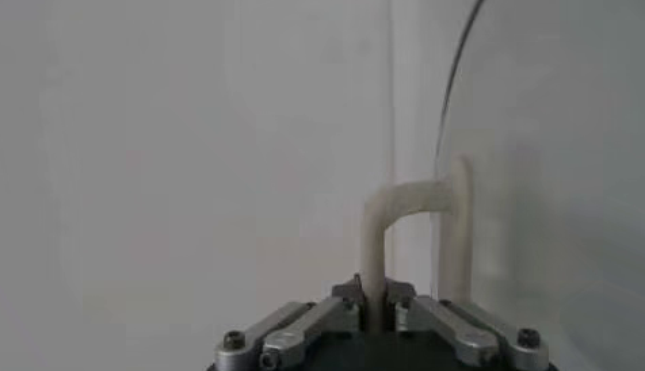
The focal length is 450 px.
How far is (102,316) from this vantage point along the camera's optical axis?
0.460m

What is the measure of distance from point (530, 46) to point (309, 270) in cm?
33.8

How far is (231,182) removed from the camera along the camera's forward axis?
1.561ft

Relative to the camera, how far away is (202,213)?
0.472 m

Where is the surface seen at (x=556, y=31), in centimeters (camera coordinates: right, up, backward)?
(10.7, 7.0, -19.8)

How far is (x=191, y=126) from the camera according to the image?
18.39 inches

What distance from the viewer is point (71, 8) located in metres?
0.445

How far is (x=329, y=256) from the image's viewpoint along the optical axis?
19.47 inches

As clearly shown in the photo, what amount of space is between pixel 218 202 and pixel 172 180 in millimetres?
51

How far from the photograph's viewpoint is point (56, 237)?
0.449 m

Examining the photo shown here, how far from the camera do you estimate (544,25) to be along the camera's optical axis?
0.682 feet

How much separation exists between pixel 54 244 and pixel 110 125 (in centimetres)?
12.9

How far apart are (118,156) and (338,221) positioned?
23.5 cm

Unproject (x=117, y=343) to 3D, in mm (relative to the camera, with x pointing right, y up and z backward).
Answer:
(-209, -162, -463)

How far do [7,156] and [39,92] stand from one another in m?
0.068

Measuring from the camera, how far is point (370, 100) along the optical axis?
493 mm

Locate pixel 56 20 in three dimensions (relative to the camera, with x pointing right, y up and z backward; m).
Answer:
(-0.257, 0.159, -0.443)

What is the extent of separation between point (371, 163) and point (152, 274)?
260 millimetres
